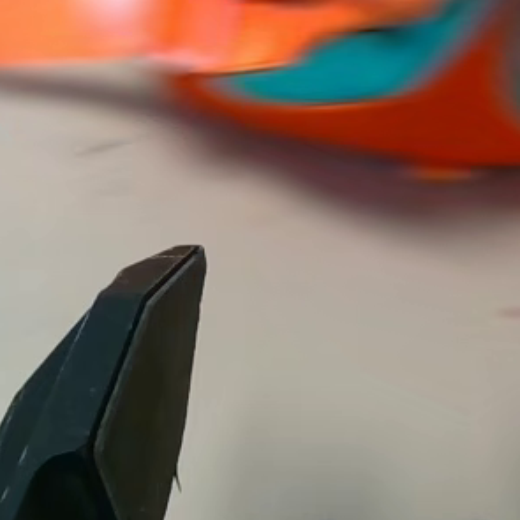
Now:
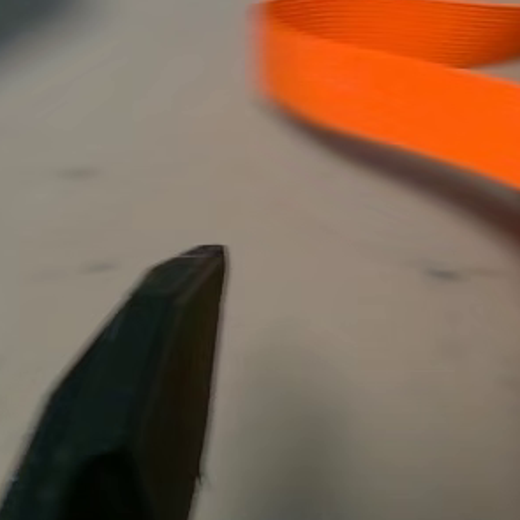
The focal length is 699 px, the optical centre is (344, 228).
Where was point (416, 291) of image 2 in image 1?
[66, 166]
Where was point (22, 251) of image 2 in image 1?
out of view
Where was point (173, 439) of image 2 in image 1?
on the gripper
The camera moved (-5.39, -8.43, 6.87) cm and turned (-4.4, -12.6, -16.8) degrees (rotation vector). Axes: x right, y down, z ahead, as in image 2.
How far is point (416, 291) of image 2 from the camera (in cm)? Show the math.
In image 1: (66, 166)
Lens distortion: small
Corrected for the turn = (66, 166) rotated by (4.4, 12.6, 16.8) degrees = (263, 64)
Disparity in y = 64 - 291 = -227 px
Pixels from centre = 64 - 228 = -164 px
Depth = (focal length * move down - pixels from centre * move ahead) / disparity = (699 * (-8.43) - (-164) * 6.87) / (-227) = (-5892.57 - (-1126.68)) / (-227) = -4765.89 / (-227) = 21.0 cm
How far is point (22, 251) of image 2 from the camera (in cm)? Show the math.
In image 1: out of view, so can't triangulate
Estimated depth ≈ 19.5 cm
